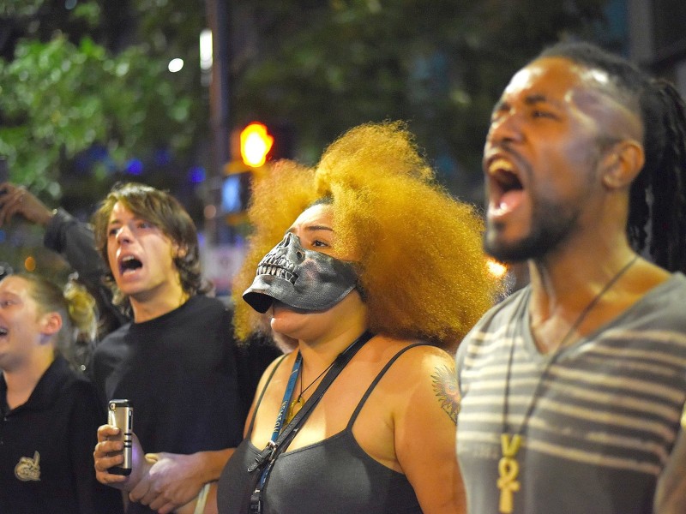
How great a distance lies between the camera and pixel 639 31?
15.8 m

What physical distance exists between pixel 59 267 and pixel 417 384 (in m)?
4.51

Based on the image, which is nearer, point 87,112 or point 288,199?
point 288,199

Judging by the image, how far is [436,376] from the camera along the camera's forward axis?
2881 mm

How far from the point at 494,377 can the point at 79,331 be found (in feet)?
10.9

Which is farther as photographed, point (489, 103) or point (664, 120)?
point (489, 103)

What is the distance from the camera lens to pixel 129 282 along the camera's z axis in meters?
4.18

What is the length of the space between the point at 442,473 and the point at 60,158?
1023 centimetres

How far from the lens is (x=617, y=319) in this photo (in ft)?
5.96

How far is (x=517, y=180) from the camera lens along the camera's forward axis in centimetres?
191

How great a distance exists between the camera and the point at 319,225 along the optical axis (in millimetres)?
3201

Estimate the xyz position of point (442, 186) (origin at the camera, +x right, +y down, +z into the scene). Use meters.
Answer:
(0.37, -0.26, 3.44)

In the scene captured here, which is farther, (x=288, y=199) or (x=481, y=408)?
(x=288, y=199)

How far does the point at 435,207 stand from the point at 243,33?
1312 cm

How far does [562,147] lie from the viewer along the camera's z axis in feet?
5.99

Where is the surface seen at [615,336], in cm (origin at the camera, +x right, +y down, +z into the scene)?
(52, 15, 179)

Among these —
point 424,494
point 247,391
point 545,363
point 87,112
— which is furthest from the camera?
point 87,112

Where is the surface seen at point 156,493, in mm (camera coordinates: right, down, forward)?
(-735, 934, 3682)

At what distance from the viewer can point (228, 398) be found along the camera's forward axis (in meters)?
4.02

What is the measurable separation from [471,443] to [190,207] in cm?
1472

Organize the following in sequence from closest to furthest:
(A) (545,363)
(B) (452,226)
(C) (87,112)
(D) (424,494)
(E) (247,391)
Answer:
(A) (545,363) < (D) (424,494) < (B) (452,226) < (E) (247,391) < (C) (87,112)

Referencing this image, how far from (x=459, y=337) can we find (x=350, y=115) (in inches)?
405

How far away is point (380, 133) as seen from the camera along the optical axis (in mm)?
3510
